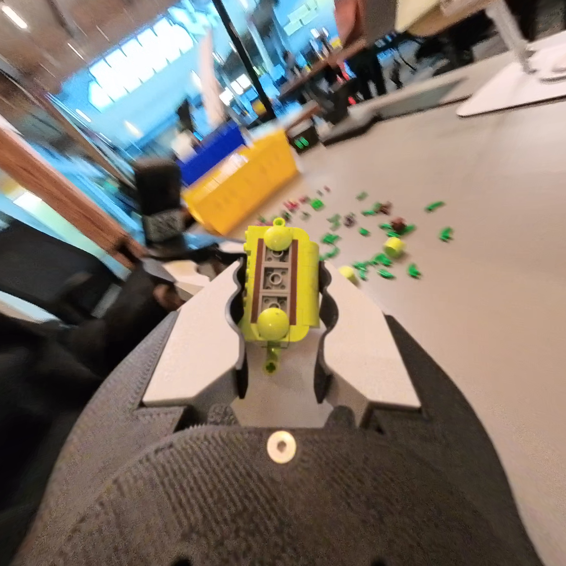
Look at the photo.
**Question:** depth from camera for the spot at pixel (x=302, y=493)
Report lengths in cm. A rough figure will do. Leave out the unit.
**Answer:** 4

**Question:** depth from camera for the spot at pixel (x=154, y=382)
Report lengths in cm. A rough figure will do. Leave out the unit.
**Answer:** 7

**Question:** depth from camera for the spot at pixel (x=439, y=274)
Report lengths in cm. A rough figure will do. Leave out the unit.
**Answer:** 20

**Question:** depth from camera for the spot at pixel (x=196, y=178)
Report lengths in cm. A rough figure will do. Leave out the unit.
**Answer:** 88

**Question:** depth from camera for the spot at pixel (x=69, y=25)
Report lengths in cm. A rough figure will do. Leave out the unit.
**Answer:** 391

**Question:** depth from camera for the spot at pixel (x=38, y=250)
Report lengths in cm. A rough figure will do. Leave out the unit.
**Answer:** 119

